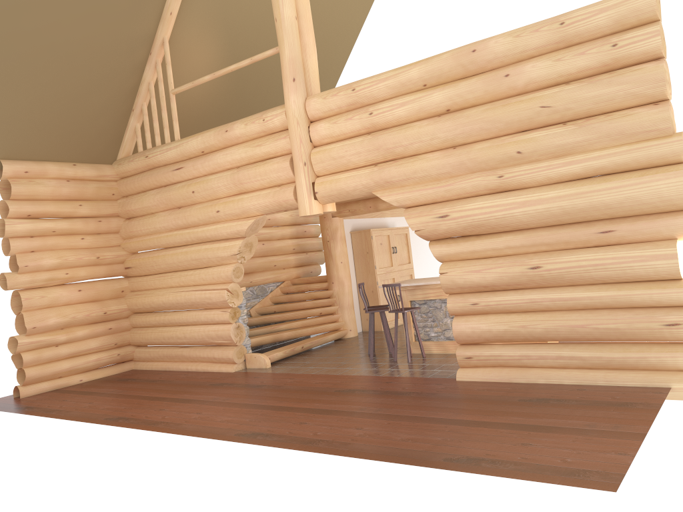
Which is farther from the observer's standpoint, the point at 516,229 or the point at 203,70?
the point at 203,70

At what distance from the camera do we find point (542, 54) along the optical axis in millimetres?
7405

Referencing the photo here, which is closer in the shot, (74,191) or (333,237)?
(74,191)

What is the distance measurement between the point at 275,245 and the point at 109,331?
4.03 m

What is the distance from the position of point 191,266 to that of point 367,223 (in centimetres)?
496

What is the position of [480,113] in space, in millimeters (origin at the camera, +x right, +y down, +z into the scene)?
(1819, -1871, 7736)

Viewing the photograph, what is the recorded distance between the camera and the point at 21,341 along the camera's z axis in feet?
35.5

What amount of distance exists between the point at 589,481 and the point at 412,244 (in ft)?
40.3

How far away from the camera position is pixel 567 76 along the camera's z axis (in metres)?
7.18

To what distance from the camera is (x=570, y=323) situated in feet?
23.7

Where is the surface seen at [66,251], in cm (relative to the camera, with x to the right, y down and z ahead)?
(-542, -9, 1165)

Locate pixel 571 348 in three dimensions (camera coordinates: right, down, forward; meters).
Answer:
(2.85, 1.14, 7.30)

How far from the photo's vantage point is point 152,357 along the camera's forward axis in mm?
12274

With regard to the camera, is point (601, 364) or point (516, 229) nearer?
point (601, 364)

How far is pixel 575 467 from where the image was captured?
4741 mm

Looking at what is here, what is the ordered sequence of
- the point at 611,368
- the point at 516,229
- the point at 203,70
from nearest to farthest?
the point at 611,368
the point at 516,229
the point at 203,70

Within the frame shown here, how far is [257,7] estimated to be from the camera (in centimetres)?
1299

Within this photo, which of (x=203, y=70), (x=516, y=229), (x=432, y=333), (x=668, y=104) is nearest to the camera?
(x=668, y=104)

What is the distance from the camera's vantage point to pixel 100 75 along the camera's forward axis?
37.0 ft

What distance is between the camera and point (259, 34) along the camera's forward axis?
13.5 m

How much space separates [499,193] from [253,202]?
437cm

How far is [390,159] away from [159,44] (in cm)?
588

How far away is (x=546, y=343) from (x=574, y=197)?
189 cm
